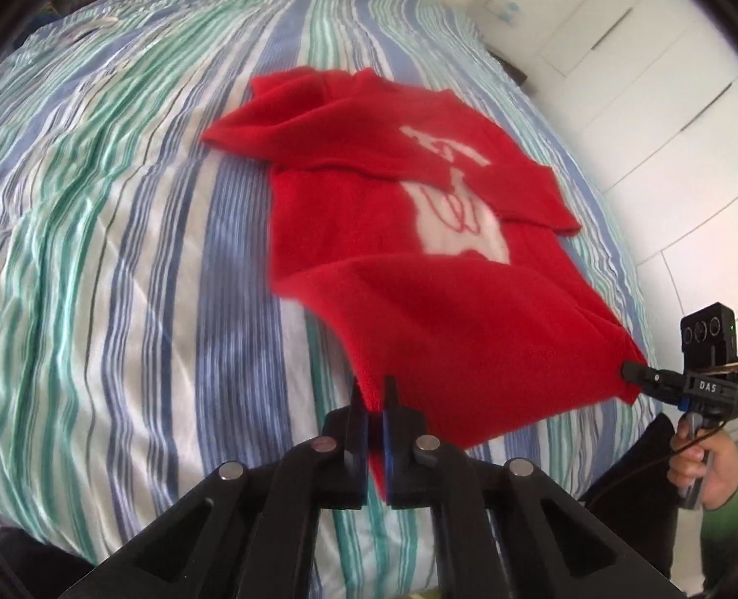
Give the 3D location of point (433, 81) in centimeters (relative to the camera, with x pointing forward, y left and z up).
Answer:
(39.9, -10.5, 36.3)

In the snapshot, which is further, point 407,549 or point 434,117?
point 434,117

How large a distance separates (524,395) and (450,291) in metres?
0.075

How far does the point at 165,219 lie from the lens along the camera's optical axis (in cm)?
15.8

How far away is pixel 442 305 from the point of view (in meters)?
0.145

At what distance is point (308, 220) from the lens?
19.6 centimetres

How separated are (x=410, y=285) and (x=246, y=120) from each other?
19.6 cm

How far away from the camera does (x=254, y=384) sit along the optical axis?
0.483 feet

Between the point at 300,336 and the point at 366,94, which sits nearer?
the point at 300,336

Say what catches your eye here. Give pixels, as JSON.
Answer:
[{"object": "striped bedspread", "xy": [107, 228]}]

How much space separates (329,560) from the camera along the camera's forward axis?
118 millimetres

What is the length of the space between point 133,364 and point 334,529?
0.455 ft

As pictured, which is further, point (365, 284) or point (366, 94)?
point (366, 94)

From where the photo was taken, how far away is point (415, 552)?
0.447ft

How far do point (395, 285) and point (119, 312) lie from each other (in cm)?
15.1

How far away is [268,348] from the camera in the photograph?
0.519 feet

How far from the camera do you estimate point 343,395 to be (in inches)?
6.50

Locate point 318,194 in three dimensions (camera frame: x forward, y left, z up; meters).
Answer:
(0.209, 0.037, 0.077)
